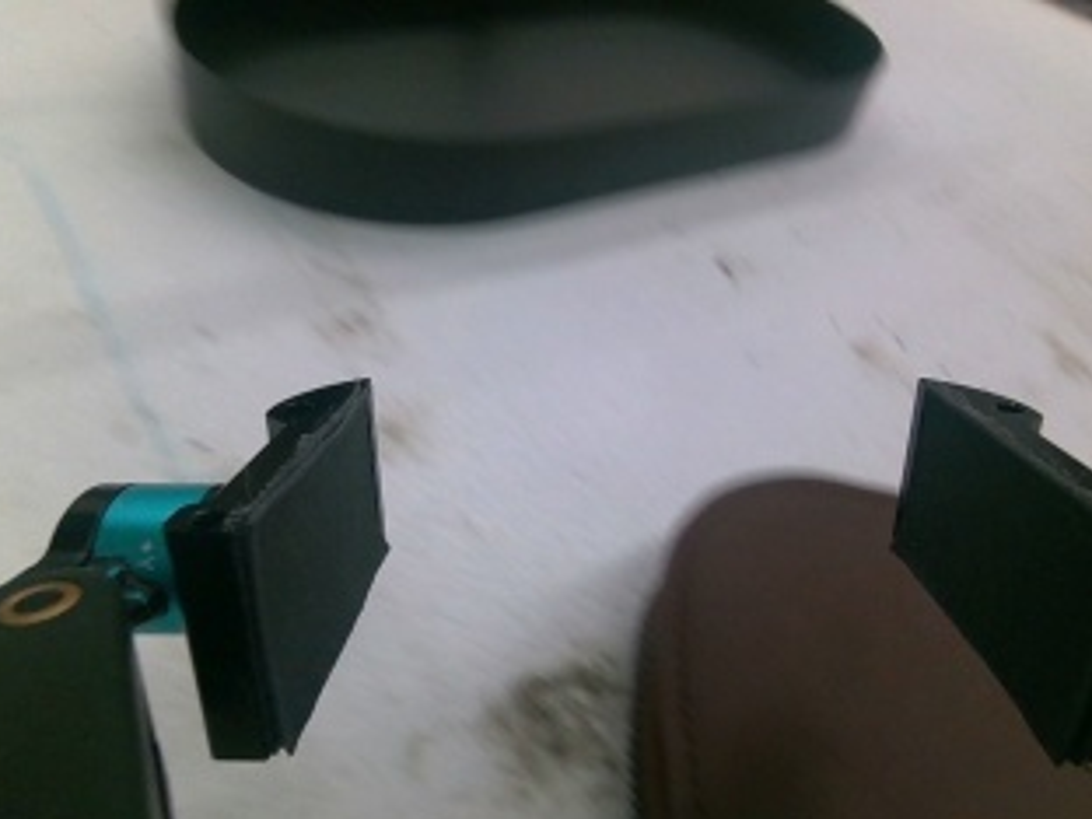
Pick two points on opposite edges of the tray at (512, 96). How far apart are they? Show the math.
True size ≈ 24.8 cm
Edges: (187, 112), (855, 112)
Apparent size = 855 − 187 = 668 px
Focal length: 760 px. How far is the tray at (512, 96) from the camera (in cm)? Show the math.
Depth = focal length × true size / apparent size = 760 × 24.8 / 668 = 28.2 cm
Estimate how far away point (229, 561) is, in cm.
6.7
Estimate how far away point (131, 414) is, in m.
0.17
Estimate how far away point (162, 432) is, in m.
0.16
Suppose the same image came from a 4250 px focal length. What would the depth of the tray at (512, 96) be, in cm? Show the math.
Depth = focal length × true size / apparent size = 4250 × 24.8 / 668 = 157.8 cm
